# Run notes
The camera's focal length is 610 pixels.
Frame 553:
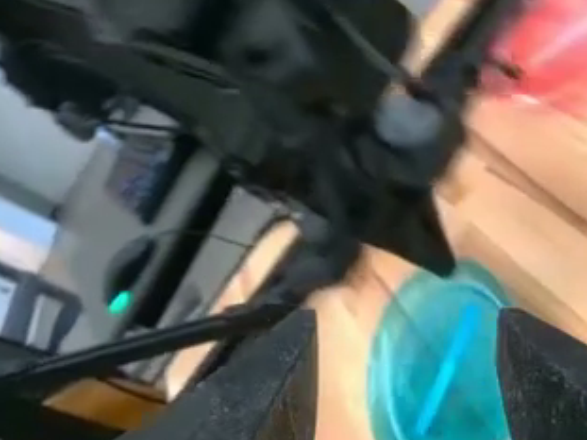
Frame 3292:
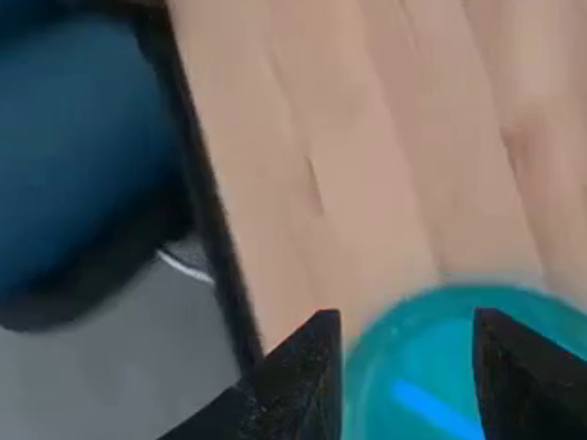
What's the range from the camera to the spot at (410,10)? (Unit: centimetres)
It's roughly 27.8 centimetres from the lens.
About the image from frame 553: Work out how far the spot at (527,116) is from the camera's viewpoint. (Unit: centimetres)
It's 50.0 centimetres away.
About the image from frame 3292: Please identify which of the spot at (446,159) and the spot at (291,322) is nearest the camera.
The spot at (446,159), I think.
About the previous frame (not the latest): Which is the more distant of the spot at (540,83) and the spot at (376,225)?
I think the spot at (540,83).
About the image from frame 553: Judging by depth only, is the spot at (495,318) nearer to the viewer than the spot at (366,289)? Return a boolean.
True
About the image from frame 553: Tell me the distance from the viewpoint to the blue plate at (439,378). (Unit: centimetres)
Looks like 43.4 centimetres.
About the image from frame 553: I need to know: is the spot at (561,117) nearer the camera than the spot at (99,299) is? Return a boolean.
True
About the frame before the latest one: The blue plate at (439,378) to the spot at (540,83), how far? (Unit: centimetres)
Somewhere around 26.3 centimetres.
